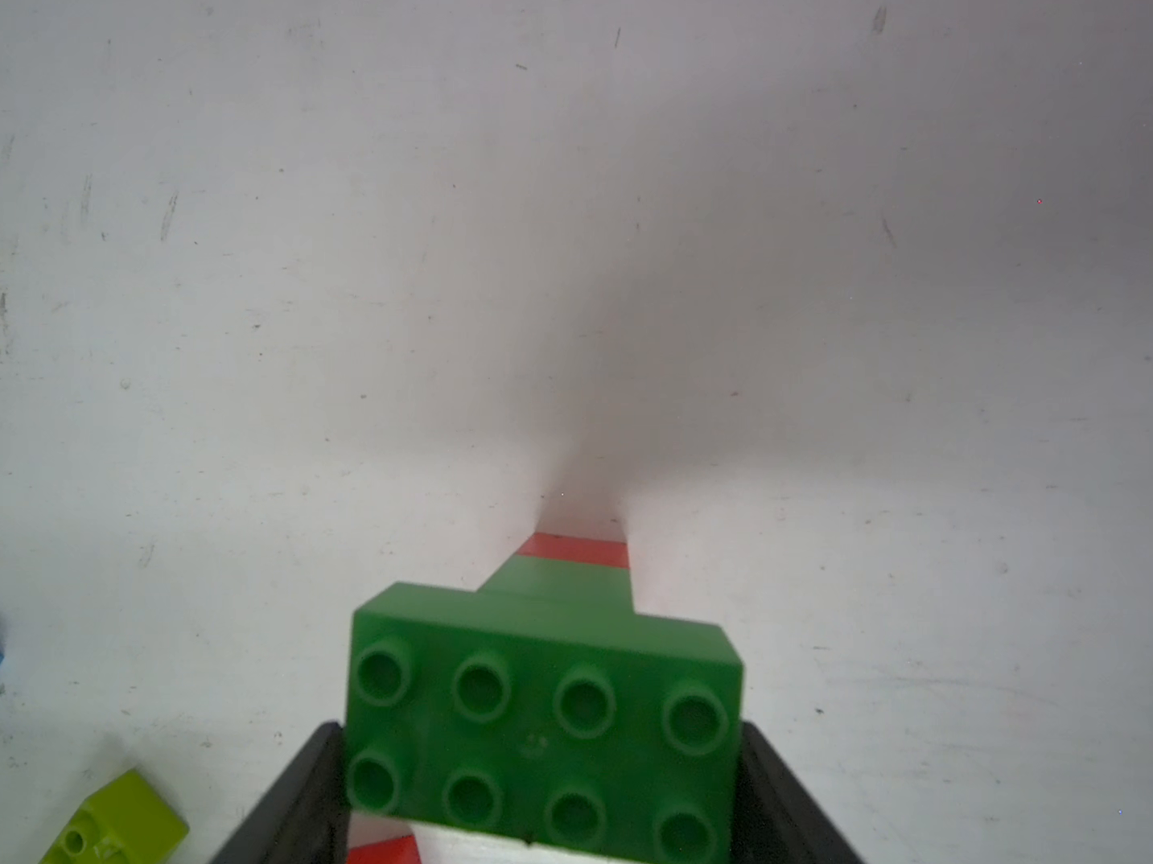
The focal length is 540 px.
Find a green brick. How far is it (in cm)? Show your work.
Pixel: (544, 721)
Endpoints: (348, 689), (737, 753)
Apparent size = √((737 − 348)² + (753 − 689)²) = 394 px
Physical size ≈ 5.7 cm
Distance from the camera = focal length × physical size / apparent size = 540 × 5.7 / 394 = 7.8 cm
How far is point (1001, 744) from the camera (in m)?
0.159
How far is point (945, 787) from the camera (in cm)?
16.1
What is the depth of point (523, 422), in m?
0.174
